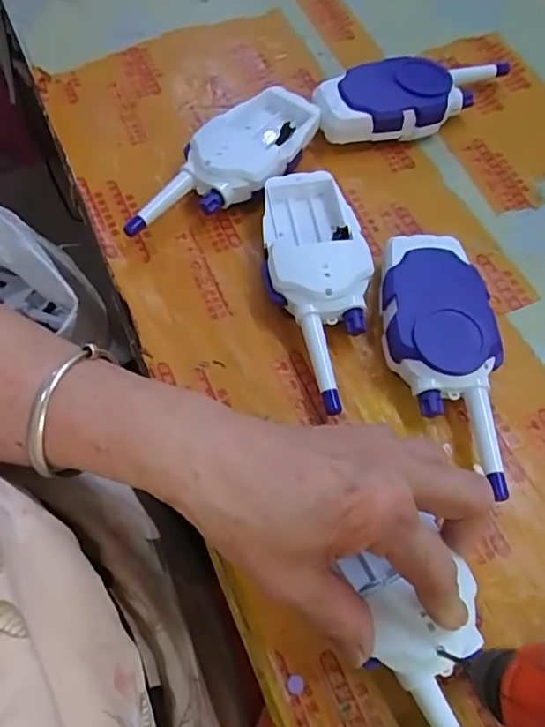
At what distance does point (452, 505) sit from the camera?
0.732 feet

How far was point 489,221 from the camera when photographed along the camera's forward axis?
387 millimetres

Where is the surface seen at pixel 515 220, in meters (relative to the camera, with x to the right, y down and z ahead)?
(0.176, -0.104, 0.383)

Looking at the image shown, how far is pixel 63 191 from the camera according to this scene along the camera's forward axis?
1.233 m

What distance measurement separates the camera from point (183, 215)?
38.8 centimetres

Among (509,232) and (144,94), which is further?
(144,94)

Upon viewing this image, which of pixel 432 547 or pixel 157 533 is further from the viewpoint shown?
pixel 157 533

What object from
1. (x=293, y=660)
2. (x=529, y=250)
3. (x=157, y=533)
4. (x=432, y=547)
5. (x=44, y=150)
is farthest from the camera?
(x=44, y=150)

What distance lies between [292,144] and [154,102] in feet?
0.456

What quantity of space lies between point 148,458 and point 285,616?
0.122m

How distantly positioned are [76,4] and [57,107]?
0.564ft

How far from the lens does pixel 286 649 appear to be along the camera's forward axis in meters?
0.263

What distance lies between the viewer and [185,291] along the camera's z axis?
13.95 inches

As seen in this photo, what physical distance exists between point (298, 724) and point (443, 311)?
0.746ft

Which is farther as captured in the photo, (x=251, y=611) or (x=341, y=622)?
(x=251, y=611)

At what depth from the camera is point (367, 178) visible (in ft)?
1.337

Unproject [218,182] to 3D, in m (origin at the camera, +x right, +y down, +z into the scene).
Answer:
(-0.037, -0.124, 0.361)

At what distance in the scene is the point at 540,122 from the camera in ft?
1.397

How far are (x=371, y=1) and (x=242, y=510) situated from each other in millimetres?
607

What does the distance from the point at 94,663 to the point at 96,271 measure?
315 mm

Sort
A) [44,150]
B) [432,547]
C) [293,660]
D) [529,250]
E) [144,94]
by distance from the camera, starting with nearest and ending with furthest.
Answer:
1. [432,547]
2. [293,660]
3. [529,250]
4. [144,94]
5. [44,150]

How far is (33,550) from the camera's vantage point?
0.208 metres

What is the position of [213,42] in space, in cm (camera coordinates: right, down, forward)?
(-5.3, -28.7, 47.3)
